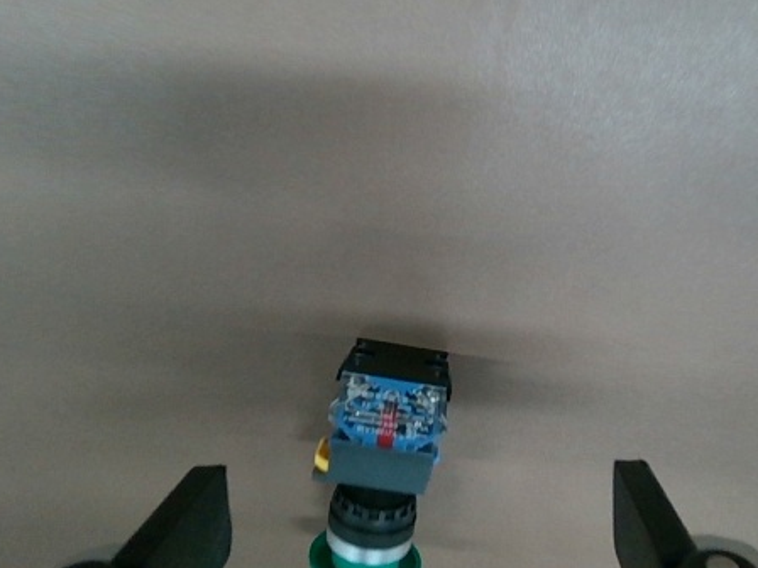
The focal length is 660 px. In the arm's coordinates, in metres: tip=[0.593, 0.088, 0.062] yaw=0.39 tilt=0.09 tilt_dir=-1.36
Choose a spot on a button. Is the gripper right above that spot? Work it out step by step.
Button: pixel (381, 462)
Going straight down, the gripper lands at: (429, 410)
Error right in the image ≈ -0.015 m
Error up in the image ≈ -0.015 m
Image right, in the arm's axes = (cos(yaw), sin(yaw)) = (cos(0.39), sin(0.39)) = (0.925, 0.380)
Image up, in the arm's axes = (-sin(yaw), cos(yaw)) = (-0.380, 0.925)
Move = error right × image right + error up × image up = -0.015 × (0.925, 0.380) + (-0.015) × (-0.380, 0.925) = (-0.008, -0.020) m
Target = tip + move = (0.593, 0.088) + (-0.008, -0.020) = (0.585, 0.068) m
Length of the move = √((-0.008)² + (-0.020)²) = 0.022 m
Lined up (within 0.02 m)? 0.022 ≥ 0.02, so no
